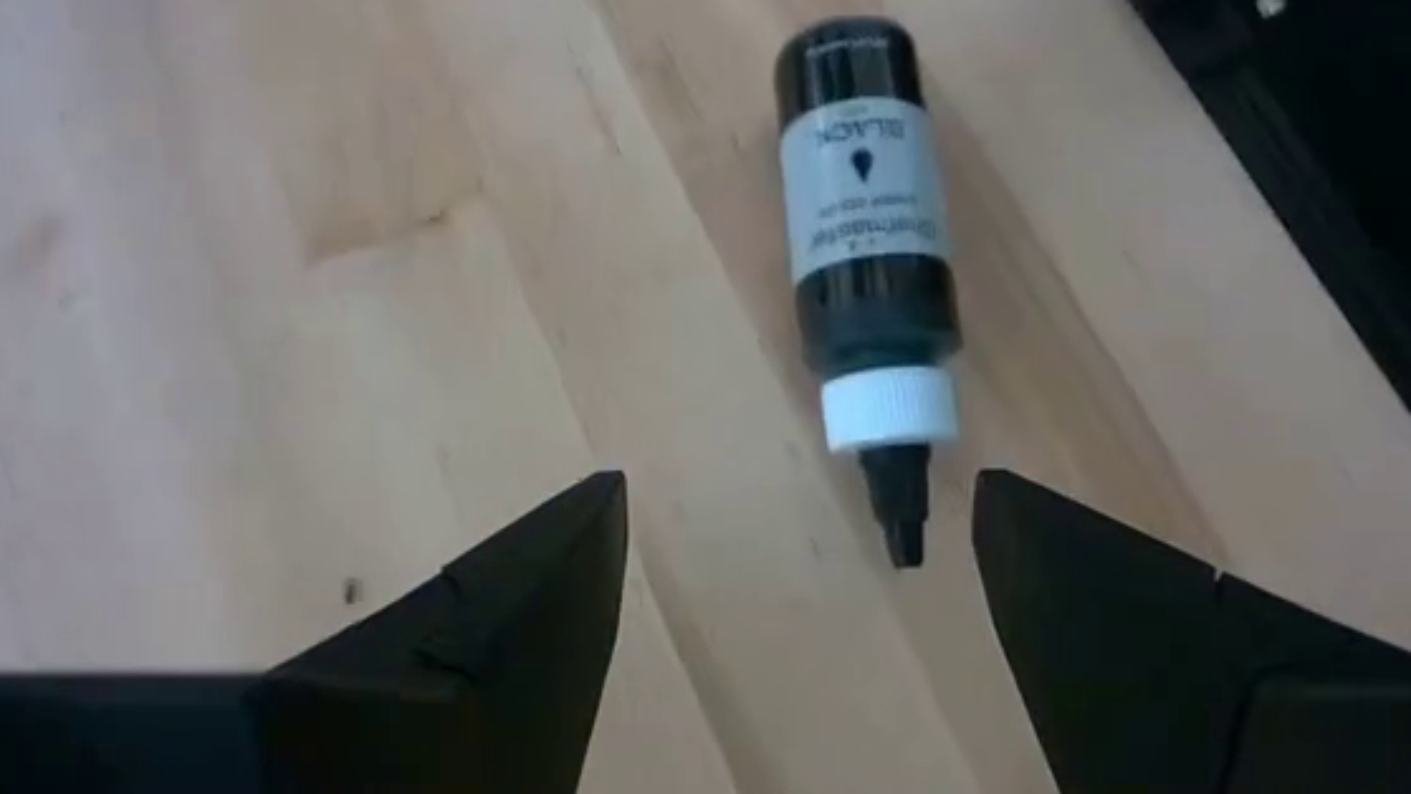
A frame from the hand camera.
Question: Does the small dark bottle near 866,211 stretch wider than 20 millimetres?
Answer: Yes

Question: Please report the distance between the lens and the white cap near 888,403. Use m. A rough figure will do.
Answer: 0.16 metres

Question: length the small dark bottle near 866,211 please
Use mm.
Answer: 120 millimetres

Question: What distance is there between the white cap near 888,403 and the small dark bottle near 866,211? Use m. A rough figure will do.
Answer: 0.04 metres

